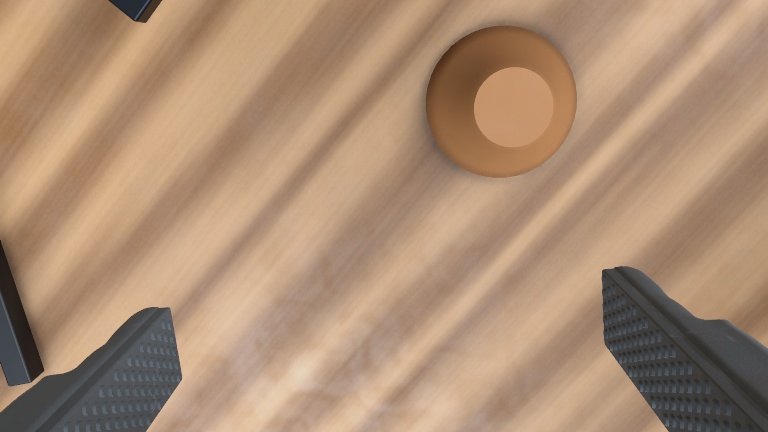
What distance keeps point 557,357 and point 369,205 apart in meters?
0.195

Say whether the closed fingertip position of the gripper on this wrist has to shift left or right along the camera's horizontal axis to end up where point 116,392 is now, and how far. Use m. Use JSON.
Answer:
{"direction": "left", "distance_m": 0.066}

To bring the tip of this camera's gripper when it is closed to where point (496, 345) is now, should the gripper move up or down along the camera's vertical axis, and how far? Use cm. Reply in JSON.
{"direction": "down", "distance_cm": 7.1}

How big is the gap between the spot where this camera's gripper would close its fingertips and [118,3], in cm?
29.4

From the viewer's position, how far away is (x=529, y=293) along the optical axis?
535mm

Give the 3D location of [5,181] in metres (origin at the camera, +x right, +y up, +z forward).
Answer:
(-0.289, 0.026, 0.521)

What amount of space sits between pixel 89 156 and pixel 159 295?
0.392 feet

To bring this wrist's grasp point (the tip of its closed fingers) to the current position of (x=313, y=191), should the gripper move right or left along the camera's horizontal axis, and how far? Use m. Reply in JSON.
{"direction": "left", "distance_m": 0.055}

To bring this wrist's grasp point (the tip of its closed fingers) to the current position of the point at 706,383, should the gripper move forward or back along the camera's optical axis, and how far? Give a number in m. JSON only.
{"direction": "back", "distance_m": 0.075}

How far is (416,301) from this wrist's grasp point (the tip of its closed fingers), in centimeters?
33.5

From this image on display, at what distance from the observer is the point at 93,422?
0.496ft

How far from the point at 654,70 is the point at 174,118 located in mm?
356

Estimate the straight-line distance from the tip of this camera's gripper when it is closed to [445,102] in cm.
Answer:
29.7

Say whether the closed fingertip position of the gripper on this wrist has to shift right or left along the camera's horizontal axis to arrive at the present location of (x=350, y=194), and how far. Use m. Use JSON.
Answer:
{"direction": "left", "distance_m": 0.026}

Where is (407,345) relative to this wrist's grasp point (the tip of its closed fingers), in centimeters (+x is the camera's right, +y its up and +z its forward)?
(1.8, -7.1, 34.0)

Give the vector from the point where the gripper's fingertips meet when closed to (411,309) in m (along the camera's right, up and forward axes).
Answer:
(0.021, -0.041, 0.333)

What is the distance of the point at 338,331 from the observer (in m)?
0.544

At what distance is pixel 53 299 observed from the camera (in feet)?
1.776

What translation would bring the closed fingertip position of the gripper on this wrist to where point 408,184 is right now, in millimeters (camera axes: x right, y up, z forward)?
(18, 57, 312)

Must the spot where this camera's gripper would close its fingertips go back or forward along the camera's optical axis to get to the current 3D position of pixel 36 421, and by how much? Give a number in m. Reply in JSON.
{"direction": "back", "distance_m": 0.067}
